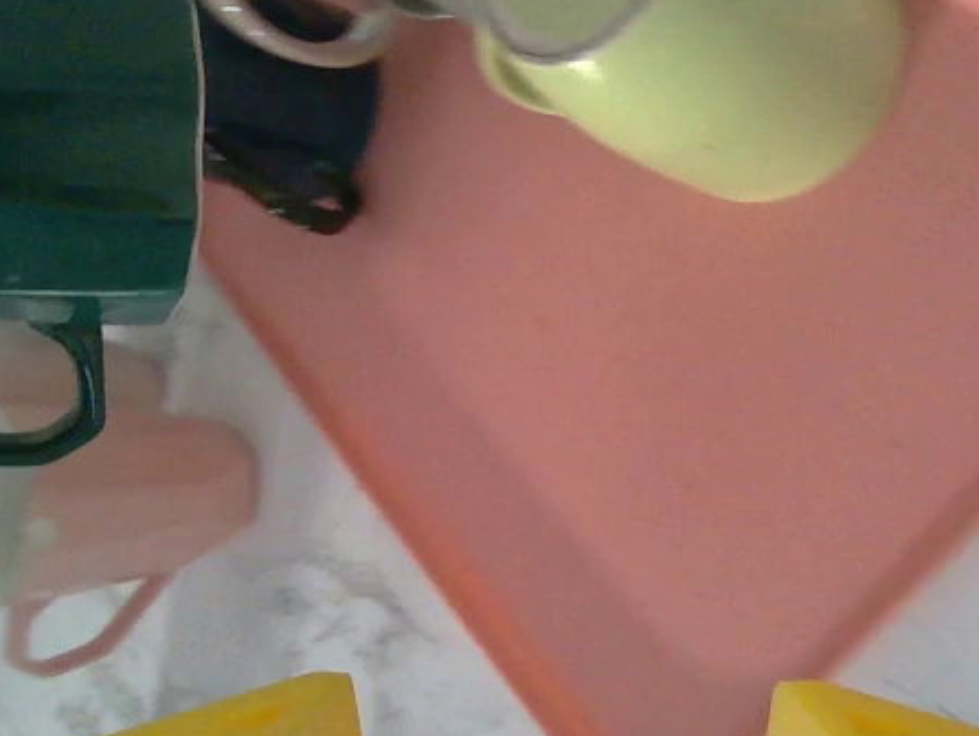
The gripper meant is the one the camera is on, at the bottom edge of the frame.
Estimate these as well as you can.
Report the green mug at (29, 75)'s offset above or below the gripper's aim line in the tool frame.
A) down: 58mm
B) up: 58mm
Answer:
B)
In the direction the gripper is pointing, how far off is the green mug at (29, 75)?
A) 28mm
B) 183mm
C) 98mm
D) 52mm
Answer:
C)
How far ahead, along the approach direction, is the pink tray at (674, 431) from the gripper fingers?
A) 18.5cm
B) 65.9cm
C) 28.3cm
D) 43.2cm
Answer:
A)
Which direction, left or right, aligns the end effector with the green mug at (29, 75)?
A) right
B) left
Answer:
B)
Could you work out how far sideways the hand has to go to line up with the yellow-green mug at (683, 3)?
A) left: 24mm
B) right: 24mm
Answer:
B)
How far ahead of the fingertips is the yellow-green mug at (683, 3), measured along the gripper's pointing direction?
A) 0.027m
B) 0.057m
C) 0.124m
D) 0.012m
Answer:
C)
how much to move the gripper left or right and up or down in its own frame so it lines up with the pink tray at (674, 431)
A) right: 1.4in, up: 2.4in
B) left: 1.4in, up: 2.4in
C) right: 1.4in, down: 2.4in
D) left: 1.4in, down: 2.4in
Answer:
C)
